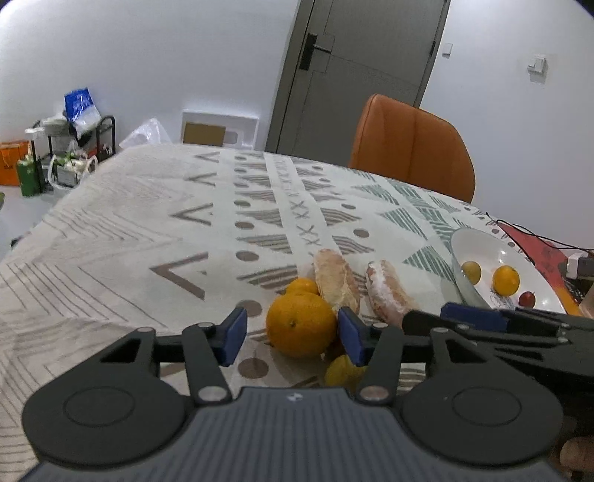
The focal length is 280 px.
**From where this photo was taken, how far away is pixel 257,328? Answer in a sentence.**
Seen from the camera, pixel 257,328 lies at a depth of 17.4 cm.

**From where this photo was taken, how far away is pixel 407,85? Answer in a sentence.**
Seen from the camera, pixel 407,85 lies at a depth of 139.1 cm.

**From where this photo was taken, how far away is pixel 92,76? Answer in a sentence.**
Seen from the camera, pixel 92,76 lies at a depth of 110.6 cm.

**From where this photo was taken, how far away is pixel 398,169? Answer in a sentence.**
Seen from the camera, pixel 398,169 lies at a depth of 72.4 cm.

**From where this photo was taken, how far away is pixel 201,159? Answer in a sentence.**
Seen from the camera, pixel 201,159 lies at a depth of 36.9 cm.

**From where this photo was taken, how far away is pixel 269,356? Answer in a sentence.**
Seen from the camera, pixel 269,356 lies at a depth of 16.0 cm.

